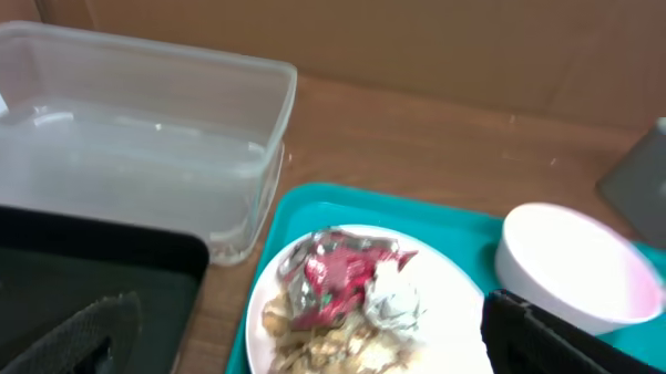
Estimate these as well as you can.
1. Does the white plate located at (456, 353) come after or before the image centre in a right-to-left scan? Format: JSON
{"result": "before"}
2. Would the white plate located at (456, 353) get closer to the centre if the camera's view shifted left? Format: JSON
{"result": "no"}
